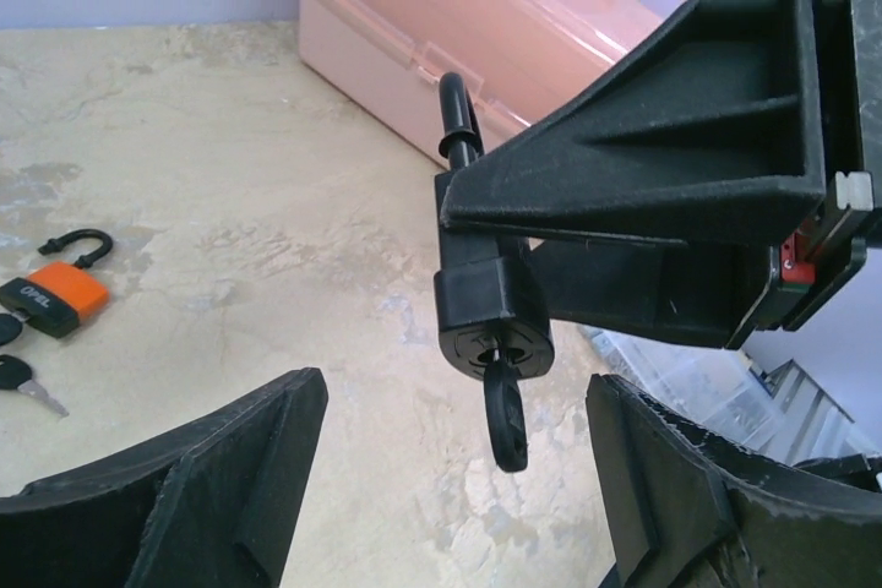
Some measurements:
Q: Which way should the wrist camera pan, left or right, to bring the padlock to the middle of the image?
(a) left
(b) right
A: a
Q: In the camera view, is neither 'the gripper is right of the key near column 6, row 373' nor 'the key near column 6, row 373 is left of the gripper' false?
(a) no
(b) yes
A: b
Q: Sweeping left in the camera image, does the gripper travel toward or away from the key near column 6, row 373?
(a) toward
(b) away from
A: a
